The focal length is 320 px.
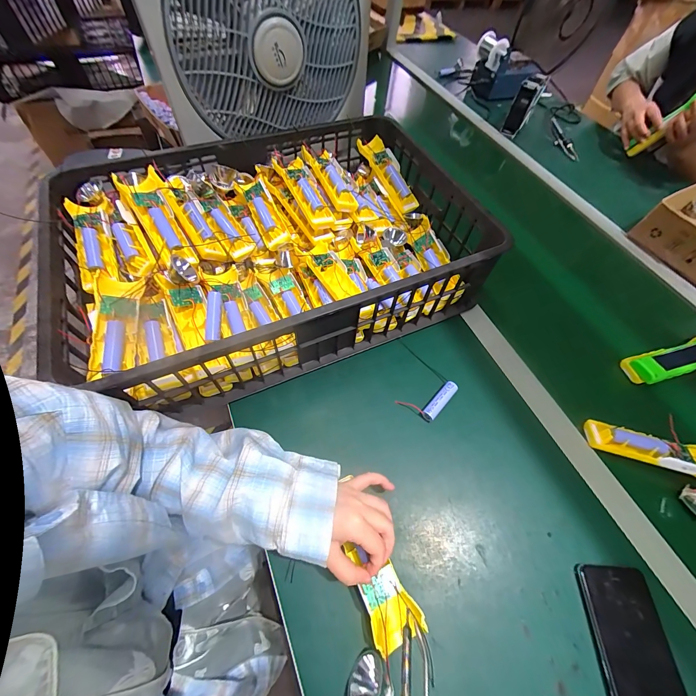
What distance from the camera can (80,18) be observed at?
1196 millimetres

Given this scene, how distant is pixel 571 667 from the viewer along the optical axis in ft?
1.050

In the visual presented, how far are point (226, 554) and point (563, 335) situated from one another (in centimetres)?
67.8

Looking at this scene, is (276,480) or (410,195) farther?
(410,195)

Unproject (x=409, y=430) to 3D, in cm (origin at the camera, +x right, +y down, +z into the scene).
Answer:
(8.6, 11.4, 44.1)

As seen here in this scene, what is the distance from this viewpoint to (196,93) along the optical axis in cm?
56.1

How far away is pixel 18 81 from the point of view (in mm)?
1177

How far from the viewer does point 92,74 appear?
1.231 m

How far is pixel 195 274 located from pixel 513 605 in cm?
55.0

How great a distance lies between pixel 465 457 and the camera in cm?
42.7

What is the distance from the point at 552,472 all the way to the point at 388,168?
0.567m

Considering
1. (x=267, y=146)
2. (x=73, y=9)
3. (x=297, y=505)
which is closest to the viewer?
(x=297, y=505)

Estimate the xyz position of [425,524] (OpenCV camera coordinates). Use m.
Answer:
(0.092, 0.211, 0.381)

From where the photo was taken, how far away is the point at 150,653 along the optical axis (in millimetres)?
268

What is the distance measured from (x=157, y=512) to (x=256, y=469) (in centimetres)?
9.7

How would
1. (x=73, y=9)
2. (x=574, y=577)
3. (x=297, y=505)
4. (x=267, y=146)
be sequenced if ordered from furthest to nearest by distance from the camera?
(x=73, y=9) > (x=267, y=146) > (x=574, y=577) > (x=297, y=505)

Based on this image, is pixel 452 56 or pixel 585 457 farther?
pixel 452 56

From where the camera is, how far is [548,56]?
4.104ft

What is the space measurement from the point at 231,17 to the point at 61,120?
4.083ft

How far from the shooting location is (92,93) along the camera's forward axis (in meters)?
1.210

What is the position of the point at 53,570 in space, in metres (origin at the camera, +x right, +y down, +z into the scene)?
(-0.189, 0.143, 0.205)

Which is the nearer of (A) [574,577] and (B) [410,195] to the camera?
(A) [574,577]

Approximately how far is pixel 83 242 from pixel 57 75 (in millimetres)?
1430
